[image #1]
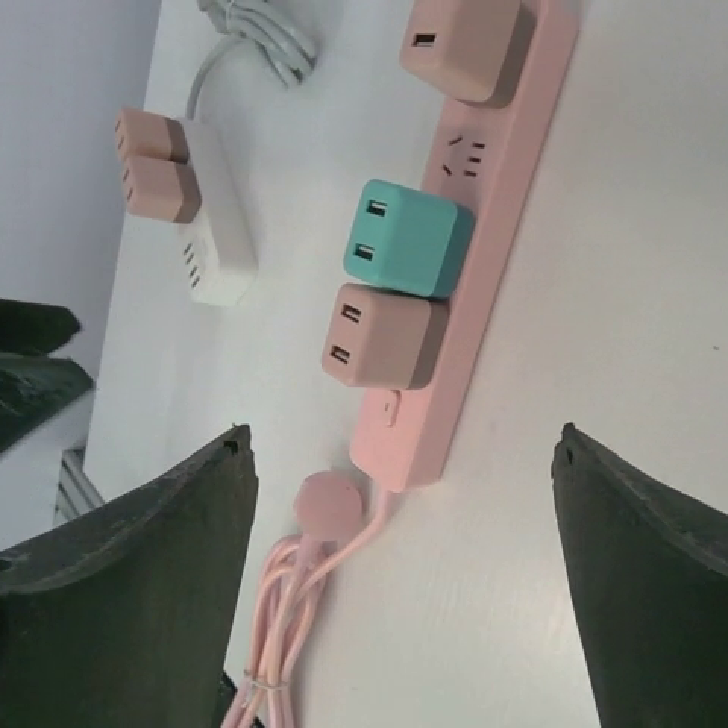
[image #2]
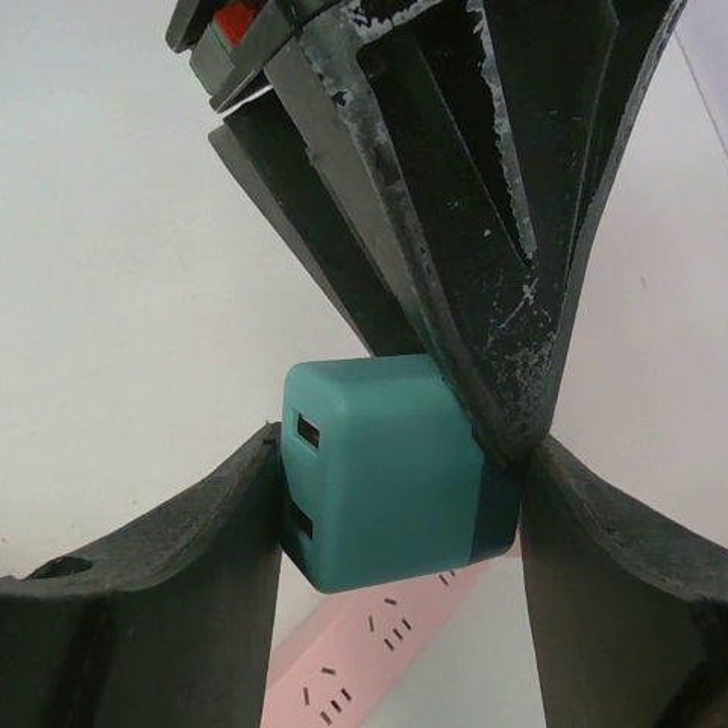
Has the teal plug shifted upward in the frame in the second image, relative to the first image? No.
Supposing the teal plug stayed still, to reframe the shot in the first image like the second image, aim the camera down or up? Up.
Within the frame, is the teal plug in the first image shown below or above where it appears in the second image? Above.
